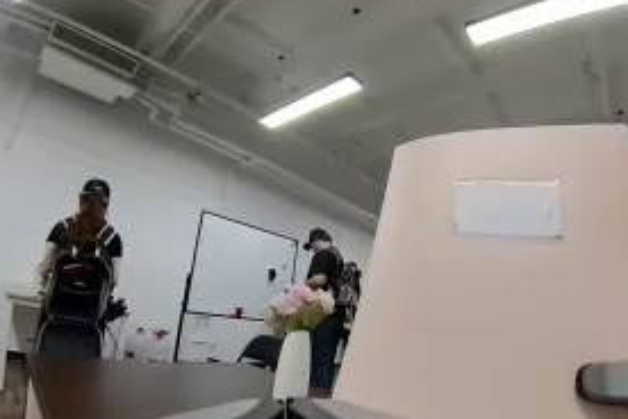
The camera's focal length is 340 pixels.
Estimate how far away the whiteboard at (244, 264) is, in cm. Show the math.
Real span ≈ 76.3 cm
Edges: (238, 305), (250, 226)
Span in the image = √((250 - 238)² + (305 - 226)²) = 80 px
Depth = focal length × real span / span in the image = 340 × 76.3 / 80 = 324.3 cm
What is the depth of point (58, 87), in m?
3.28
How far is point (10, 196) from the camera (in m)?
2.93
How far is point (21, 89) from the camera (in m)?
3.02
